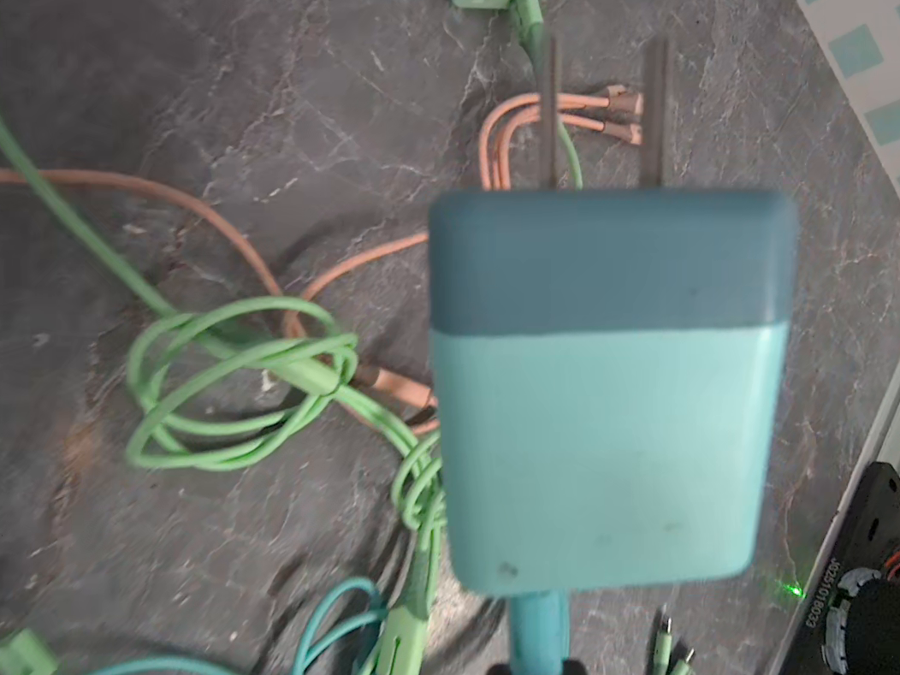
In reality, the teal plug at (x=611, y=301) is 4 centimeters wide.
